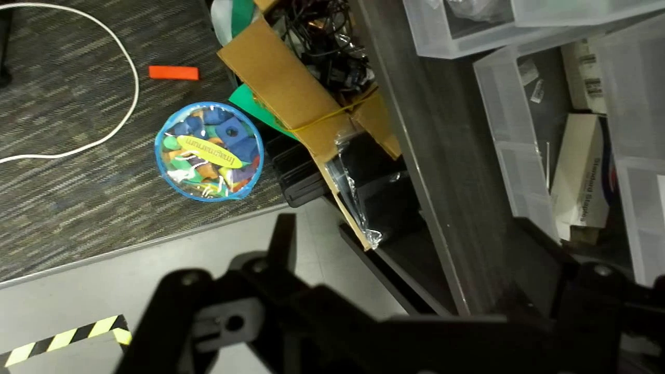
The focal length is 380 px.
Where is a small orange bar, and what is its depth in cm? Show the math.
Pixel: (174, 72)
Endpoints: (148, 72), (199, 73)
Size in pixels = sqrt((199 - 148)^2 + (73 - 72)^2) = 51 px
Actual size ≈ 17.3 cm
Distance = focal length * actual size / size in pixels = 380 * 17.3 / 51 = 128.9 cm
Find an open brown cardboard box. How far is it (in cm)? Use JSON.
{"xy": [286, 83], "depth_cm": 57.2}
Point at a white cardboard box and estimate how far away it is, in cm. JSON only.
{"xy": [580, 176], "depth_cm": 36.7}
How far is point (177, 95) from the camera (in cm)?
138.2
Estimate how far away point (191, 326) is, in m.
0.088
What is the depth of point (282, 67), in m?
0.576
